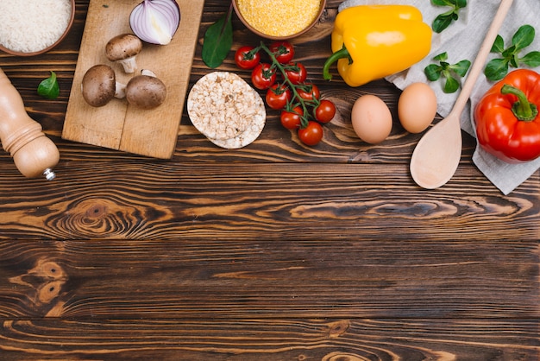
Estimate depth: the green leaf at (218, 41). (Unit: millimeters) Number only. 858
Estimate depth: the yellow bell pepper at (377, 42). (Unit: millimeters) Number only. 818
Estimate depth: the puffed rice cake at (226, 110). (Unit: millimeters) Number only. 846
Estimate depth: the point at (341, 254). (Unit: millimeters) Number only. 869
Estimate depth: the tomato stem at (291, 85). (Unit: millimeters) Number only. 825
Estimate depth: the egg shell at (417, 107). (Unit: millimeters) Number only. 824
